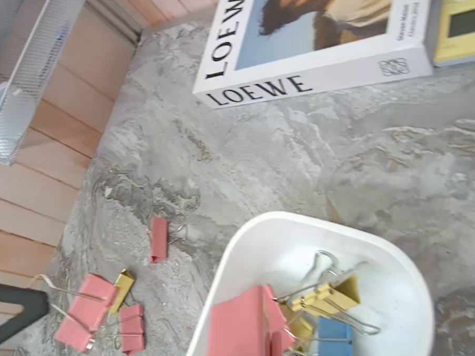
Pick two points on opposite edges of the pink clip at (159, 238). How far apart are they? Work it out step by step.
Physical size ≈ 5.4 cm
Edge pixels: (159, 217), (159, 261)
Size in the image = 261 - 217 = 44 px
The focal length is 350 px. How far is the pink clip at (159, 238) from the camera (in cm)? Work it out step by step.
Depth = focal length * physical size / size in the image = 350 * 5.4 / 44 = 43.0 cm
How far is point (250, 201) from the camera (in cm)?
39.4
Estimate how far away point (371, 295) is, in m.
0.281
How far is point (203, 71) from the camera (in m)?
0.461
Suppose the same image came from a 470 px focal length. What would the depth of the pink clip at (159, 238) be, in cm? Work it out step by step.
Depth = focal length * physical size / size in the image = 470 * 5.4 / 44 = 57.7 cm
